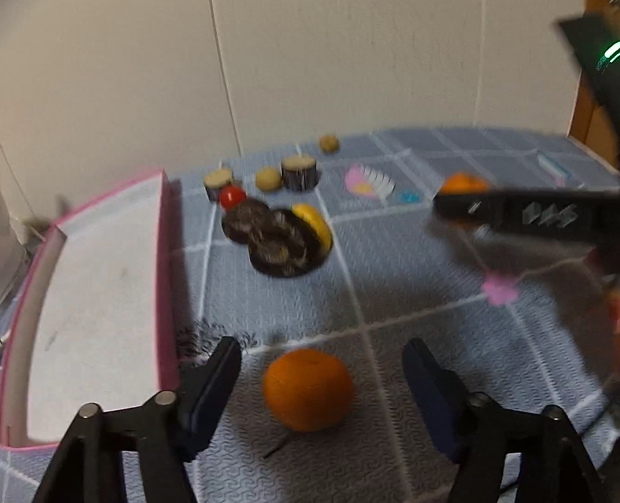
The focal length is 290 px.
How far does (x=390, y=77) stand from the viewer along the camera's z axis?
33.9cm

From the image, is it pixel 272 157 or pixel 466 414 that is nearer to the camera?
pixel 466 414

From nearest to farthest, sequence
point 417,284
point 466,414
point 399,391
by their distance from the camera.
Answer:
1. point 466,414
2. point 399,391
3. point 417,284

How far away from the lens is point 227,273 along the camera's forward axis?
210 mm

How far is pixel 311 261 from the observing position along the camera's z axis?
18.8cm

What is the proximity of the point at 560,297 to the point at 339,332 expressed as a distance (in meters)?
0.178

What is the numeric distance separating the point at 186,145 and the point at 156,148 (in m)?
0.045

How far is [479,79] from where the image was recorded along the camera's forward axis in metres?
0.349

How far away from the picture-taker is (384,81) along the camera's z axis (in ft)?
1.121

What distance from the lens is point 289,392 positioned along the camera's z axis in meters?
0.110

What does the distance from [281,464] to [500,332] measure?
153 millimetres

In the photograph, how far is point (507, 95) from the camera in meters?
0.371

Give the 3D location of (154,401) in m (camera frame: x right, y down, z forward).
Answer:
(-0.047, 0.044, 0.068)

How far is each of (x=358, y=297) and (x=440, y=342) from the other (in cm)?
6.1

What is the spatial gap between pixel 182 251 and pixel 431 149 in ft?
1.060

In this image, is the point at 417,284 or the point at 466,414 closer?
the point at 466,414

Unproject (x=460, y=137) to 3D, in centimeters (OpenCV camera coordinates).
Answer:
(23.0, -18.0, 37.1)

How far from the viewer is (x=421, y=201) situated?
0.837 ft

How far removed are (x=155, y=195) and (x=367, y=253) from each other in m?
0.271

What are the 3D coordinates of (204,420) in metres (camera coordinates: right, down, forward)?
(-0.032, 0.050, 0.070)

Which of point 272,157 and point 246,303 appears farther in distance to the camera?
point 272,157

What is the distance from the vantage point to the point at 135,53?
24.1 cm

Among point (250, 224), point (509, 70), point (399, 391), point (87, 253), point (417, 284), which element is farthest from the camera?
point (509, 70)
